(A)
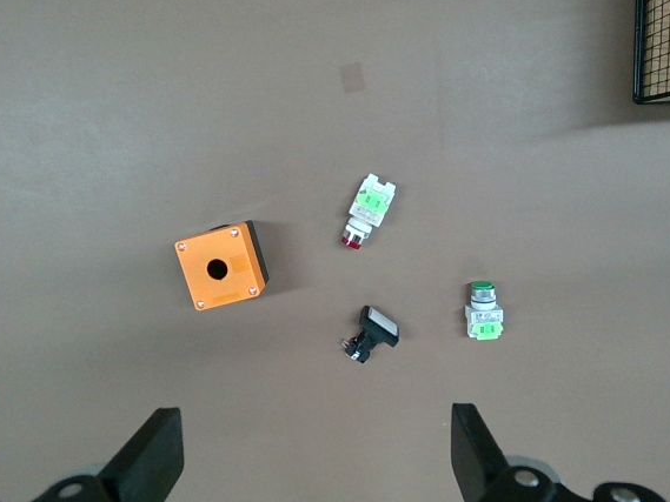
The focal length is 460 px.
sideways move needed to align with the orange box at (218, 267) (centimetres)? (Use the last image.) left: 13 cm
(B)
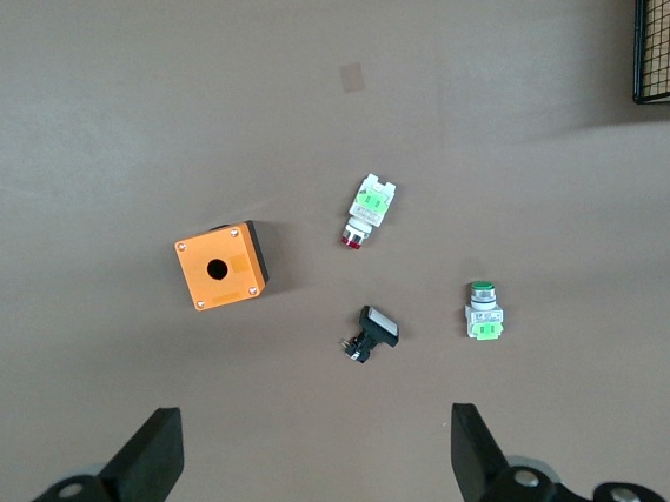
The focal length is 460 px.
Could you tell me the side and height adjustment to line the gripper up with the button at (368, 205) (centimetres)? right: 3 cm, then up: 7 cm
